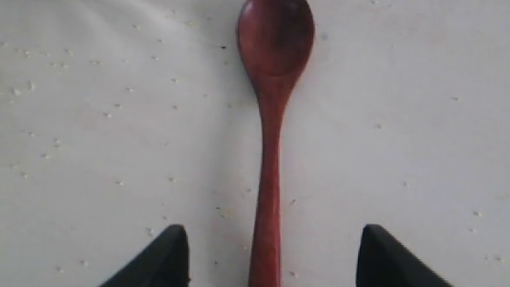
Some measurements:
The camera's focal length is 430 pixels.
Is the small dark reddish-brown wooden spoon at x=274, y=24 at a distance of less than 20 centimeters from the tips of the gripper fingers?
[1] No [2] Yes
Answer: 2
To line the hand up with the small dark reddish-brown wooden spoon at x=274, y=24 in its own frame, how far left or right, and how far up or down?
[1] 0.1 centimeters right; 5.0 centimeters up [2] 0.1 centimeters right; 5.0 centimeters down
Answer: 1
